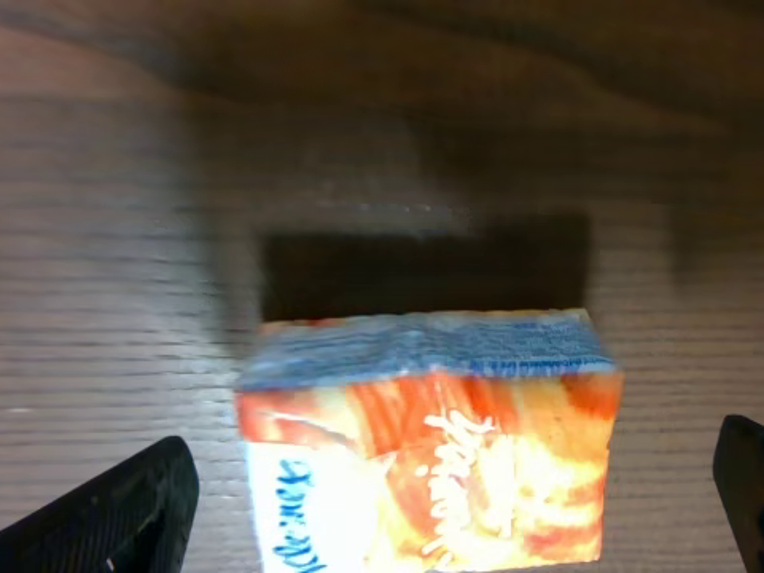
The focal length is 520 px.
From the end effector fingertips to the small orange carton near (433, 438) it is 0.7 centimeters.
